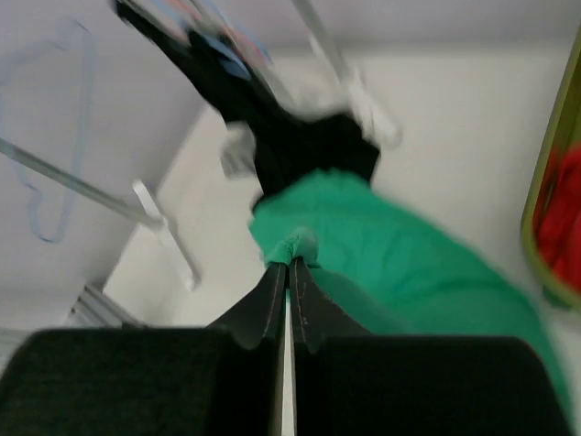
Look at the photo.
Of pixel column 285, row 100 and pixel column 402, row 69, the more distant from the viewpoint is pixel column 402, row 69.
Pixel column 480, row 217 has a depth from the camera of 506mm.
The z-distance from the camera to pixel column 234, row 277 is 675mm.
The range from the camera to pixel column 164, row 293 is 748mm.
For pixel column 101, row 210 versus pixel column 453, row 77, closer to the camera is pixel column 453, row 77.
A string stretched from pixel column 480, row 217 to pixel column 402, row 69 would measure 342mm.
